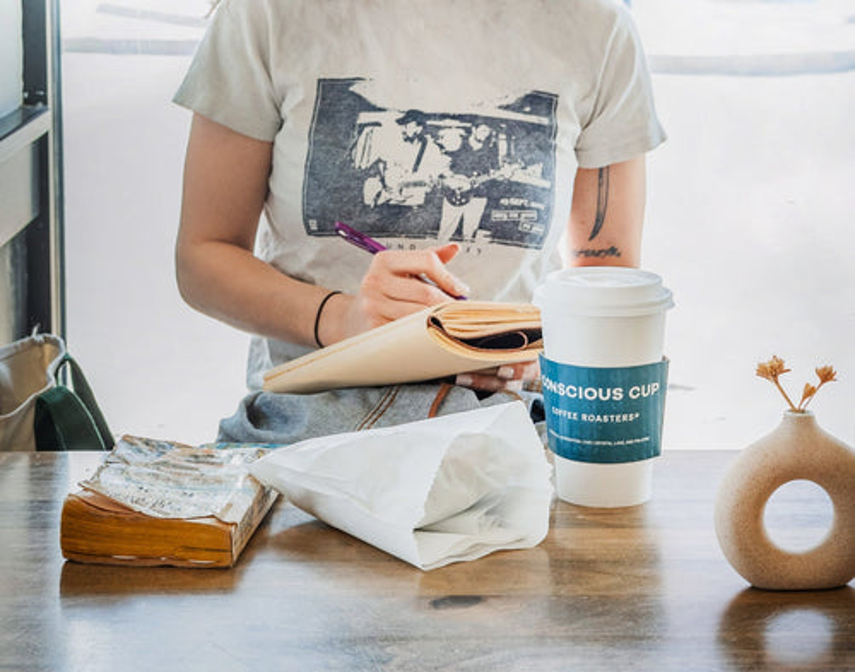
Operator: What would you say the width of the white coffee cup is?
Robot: Around 3.4 inches, I'd say.
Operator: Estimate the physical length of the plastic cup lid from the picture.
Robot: I make the plastic cup lid about 3.7 inches.
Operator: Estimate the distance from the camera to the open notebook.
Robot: About 50.1 inches.
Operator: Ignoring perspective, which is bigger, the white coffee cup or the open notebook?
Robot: It's the open notebook.
